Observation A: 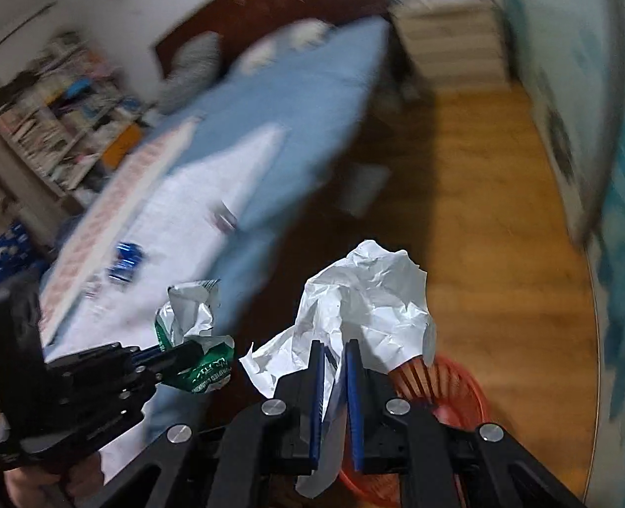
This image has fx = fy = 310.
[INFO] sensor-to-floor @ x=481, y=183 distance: 93.2 cm
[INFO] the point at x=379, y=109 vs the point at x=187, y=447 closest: the point at x=187, y=447
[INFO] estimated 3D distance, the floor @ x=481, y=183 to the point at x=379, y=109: 55.5 cm
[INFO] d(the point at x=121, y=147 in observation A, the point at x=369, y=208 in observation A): 222.9 cm
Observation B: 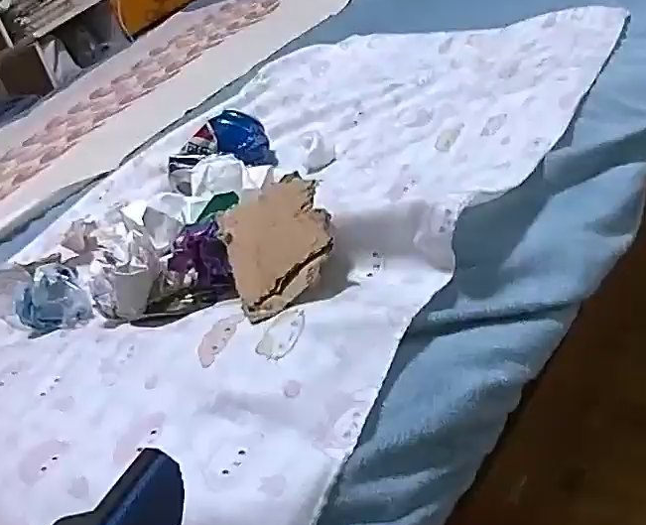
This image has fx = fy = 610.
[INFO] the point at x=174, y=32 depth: 165.7 cm
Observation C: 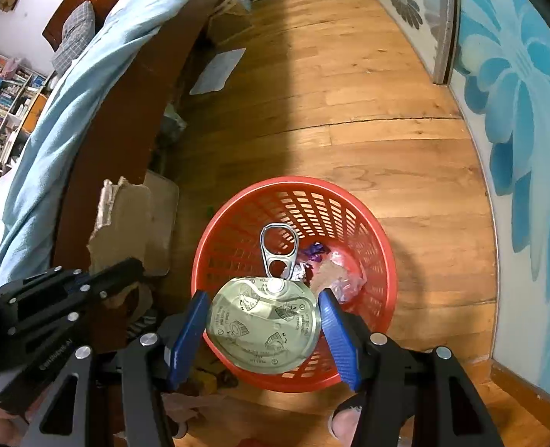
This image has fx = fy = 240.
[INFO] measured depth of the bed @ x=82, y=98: 20.6 cm
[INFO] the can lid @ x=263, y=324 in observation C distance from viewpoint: 10.4 cm
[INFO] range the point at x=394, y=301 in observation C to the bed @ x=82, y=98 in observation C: 46.3 cm
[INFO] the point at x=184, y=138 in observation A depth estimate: 129.0 cm
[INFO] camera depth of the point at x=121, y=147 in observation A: 211.6 cm
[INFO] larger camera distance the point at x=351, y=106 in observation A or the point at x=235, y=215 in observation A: the point at x=351, y=106 in observation A
